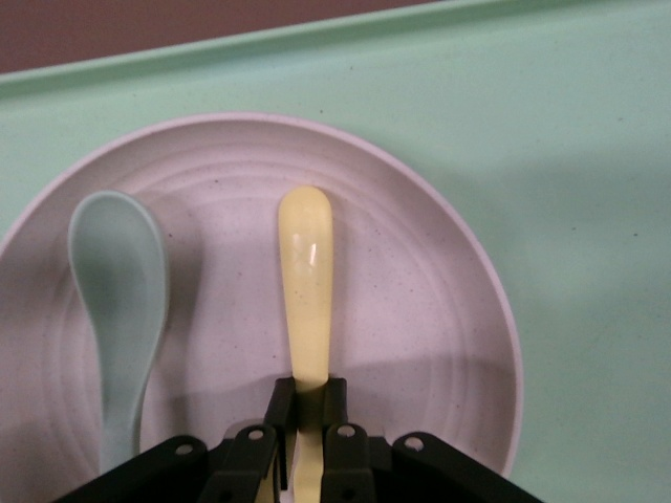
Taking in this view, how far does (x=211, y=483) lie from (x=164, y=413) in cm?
9.2

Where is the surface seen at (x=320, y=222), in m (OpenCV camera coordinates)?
(-0.006, -0.011, 0.147)

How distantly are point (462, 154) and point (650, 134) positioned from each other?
0.074 metres

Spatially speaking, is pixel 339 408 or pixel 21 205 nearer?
pixel 339 408

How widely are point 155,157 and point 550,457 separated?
0.657 ft

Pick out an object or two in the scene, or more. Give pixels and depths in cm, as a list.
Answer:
- spoon (118,304): 15.7 cm
- fork (306,294): 15.0 cm
- plate (419,304): 16.2 cm

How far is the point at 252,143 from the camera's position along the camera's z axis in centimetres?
15.4

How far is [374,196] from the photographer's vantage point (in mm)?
157

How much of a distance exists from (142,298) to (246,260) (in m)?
0.042

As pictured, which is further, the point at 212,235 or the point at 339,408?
the point at 212,235

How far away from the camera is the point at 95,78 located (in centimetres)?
15.8

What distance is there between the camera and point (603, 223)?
0.161m

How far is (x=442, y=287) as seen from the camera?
0.525 feet

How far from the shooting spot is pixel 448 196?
6.37 inches

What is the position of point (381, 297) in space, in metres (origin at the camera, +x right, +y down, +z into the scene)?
(0.017, 0.018, 0.163)

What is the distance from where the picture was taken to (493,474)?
9.7 centimetres

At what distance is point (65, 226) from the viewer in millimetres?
152
